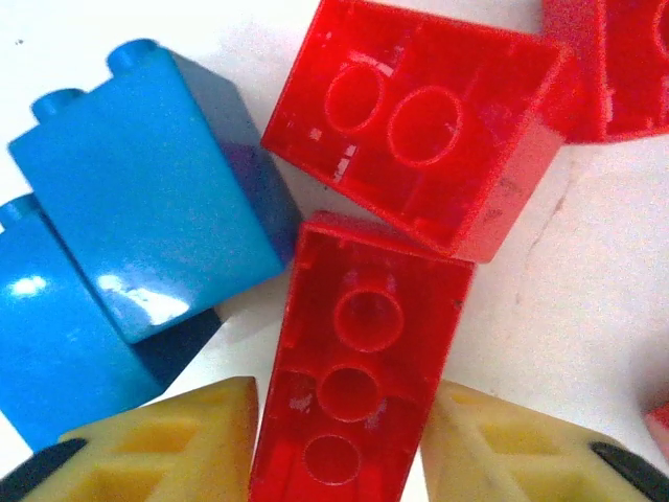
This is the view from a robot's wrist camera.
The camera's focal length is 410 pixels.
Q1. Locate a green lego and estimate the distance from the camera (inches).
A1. I can't find the green lego in this picture.

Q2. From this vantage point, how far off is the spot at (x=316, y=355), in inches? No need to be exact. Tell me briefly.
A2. It's about 3 in away.

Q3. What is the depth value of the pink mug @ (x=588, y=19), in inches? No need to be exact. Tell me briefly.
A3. No pink mug in view, so I can't say.

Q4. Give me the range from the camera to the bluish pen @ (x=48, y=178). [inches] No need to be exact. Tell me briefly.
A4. I don't see any bluish pen in this image.

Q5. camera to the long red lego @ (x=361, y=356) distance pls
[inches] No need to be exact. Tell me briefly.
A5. It's about 3 in away.

